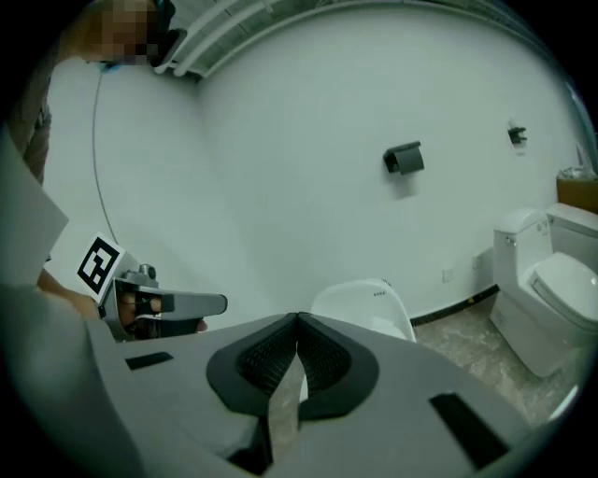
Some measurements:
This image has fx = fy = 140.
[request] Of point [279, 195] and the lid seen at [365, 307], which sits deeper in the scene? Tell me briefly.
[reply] Of point [279, 195] and the lid seen at [365, 307], the camera is farther from point [279, 195].
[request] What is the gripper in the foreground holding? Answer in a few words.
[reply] Nothing
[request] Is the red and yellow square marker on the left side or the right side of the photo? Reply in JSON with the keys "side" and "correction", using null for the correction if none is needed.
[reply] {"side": "left", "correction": "The square marker is black and white, not red and yellow."}
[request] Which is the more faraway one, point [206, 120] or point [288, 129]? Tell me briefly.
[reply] Of the pair point [206, 120] and point [288, 129], the one farther out is point [206, 120].
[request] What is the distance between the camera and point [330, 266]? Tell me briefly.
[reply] In camera coordinates, point [330, 266] has a depth of 0.841m.
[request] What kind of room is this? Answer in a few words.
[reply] A bathroom
